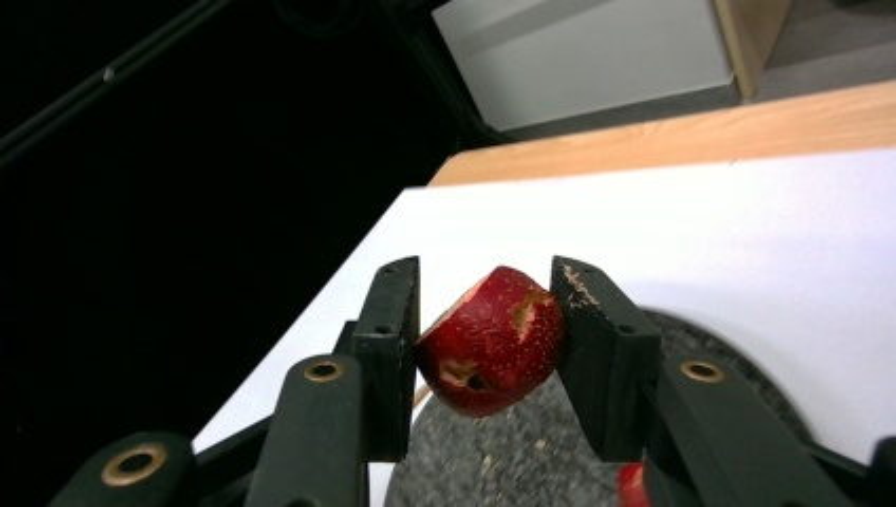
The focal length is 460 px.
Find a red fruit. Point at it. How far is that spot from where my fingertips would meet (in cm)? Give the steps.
Where the fingertips would meet: at (483, 279), depth ≈ 11.2 cm
Red fruit: at (487, 349), depth ≈ 8.3 cm
Forward = object depth - fingertip depth = 8.3 - 11.2 = -2.9 cm
Right of the fingertips ≈ -0.2 cm
Down from the fingertips ≈ 1.1 cm
Total distance = √(forward² + right² + down²) = √((-2.9)² + (-0.2)² + 1.1²) = 3.1 cm
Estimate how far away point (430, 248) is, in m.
0.48
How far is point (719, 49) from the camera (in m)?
1.13
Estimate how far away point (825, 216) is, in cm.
24.9
